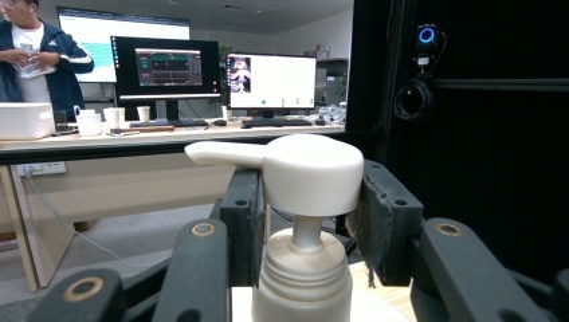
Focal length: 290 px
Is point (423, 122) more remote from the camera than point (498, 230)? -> Yes
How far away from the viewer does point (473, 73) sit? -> 1095 millimetres
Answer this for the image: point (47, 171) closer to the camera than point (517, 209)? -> No
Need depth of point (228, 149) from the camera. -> 94 millimetres
